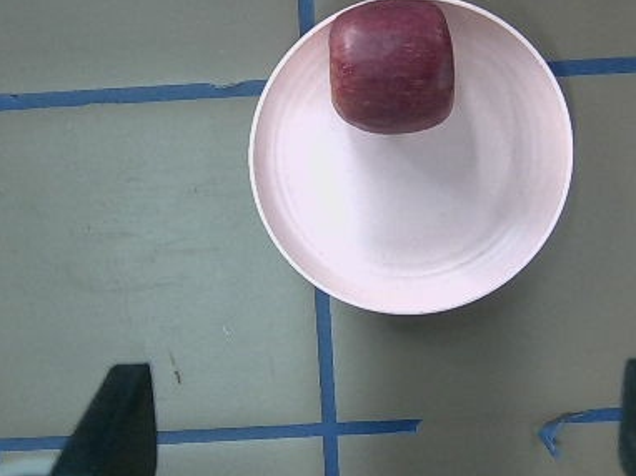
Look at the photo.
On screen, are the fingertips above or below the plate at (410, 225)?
below

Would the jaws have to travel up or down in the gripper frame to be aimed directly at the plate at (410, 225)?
down

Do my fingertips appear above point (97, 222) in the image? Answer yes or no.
no

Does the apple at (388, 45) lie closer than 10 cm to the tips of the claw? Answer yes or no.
no

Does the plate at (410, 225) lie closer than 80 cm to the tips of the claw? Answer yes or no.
yes

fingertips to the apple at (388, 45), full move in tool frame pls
1.3 cm right, 6.3 cm up and 26.7 cm forward

